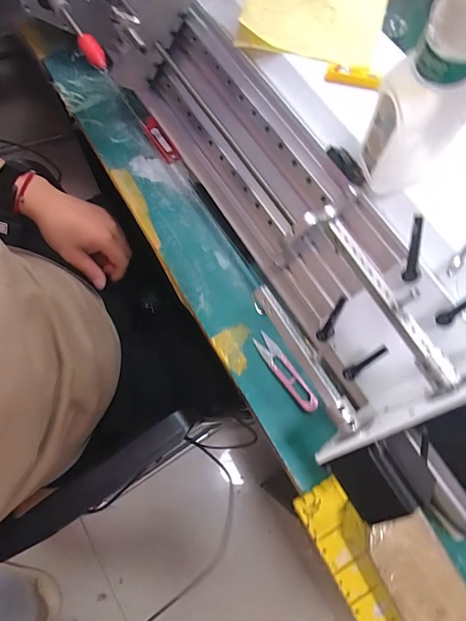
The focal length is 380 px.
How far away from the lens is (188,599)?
3.158 feet

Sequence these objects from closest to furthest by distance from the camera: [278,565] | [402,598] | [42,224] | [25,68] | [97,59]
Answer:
1. [402,598]
2. [97,59]
3. [42,224]
4. [278,565]
5. [25,68]

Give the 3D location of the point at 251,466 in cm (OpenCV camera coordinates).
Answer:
(4.9, 42.1, 102.1)

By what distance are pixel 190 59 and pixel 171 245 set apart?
0.229 meters

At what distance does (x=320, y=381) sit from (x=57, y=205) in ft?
1.344

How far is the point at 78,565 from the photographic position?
96.7 centimetres

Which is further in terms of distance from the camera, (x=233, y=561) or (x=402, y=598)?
(x=233, y=561)

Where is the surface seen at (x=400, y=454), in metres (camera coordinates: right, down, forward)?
(0.123, 0.105, 0.276)

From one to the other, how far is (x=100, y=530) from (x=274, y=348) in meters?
0.868

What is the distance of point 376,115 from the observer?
310mm

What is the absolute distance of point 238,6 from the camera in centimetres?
43.2

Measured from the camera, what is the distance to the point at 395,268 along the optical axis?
0.359m

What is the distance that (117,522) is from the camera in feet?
3.292

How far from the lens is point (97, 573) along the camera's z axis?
960 millimetres

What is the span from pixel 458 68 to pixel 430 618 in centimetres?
40.4

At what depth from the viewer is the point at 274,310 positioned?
0.332m

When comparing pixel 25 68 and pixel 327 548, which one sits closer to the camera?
pixel 327 548

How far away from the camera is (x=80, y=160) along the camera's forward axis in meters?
1.646

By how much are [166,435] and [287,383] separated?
0.623 ft

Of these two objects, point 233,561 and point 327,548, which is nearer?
point 327,548

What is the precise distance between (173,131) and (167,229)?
142 millimetres

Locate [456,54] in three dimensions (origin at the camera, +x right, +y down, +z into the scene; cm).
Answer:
(14.1, -16.2, 23.9)

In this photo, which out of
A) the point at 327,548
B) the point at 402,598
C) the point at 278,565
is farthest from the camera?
the point at 278,565
